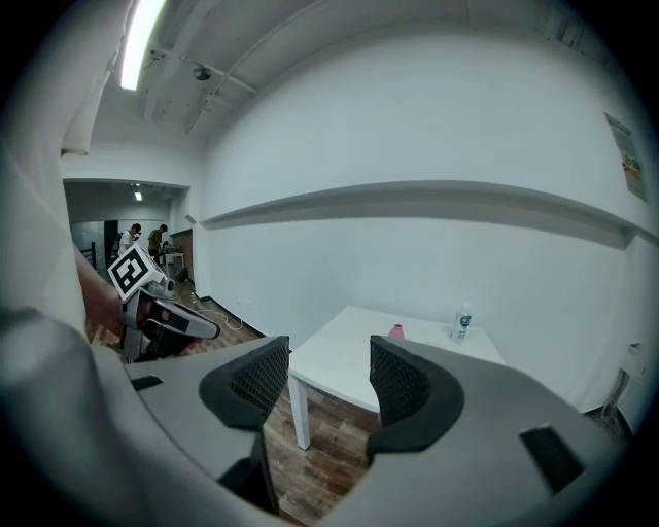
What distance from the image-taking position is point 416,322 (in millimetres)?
739

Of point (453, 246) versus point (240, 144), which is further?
point (240, 144)

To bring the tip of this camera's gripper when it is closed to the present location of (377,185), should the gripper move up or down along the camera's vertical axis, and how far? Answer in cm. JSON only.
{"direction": "up", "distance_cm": 46.2}

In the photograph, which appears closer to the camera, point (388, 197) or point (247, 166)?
point (388, 197)

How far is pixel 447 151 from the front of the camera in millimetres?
540

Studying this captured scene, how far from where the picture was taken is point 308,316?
49.29 inches

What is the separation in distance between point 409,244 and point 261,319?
1656mm

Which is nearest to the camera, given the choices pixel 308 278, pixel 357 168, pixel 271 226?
pixel 357 168

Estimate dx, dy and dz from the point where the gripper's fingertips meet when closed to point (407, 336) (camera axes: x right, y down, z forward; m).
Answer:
(0.371, 0.286, 0.520)

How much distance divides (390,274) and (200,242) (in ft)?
10.218

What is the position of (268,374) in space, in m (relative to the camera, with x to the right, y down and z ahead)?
(-0.033, 0.062, 0.073)

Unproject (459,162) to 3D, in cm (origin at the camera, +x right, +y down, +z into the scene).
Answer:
(60.9, -45.6, 51.8)

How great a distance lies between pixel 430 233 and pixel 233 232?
2.105 m

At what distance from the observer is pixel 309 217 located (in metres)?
1.172

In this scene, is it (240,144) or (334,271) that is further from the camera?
(240,144)

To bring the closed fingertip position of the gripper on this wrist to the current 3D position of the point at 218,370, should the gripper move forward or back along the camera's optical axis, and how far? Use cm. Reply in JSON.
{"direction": "back", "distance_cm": 5.5}

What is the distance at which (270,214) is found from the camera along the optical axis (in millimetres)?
1413

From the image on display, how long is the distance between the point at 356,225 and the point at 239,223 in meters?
1.497

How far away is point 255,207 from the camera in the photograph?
1393mm

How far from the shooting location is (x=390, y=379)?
0.064 m

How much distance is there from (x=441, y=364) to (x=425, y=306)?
91.5 cm

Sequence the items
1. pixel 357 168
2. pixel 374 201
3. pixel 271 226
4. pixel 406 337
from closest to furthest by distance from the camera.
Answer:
pixel 406 337
pixel 357 168
pixel 374 201
pixel 271 226

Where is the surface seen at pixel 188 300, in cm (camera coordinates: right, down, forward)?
(-266.1, 74.6, 240.1)

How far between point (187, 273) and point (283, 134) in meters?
4.418

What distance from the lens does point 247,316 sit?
1.812 metres

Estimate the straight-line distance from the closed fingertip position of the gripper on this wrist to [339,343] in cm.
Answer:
57.2

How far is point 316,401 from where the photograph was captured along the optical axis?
944 mm
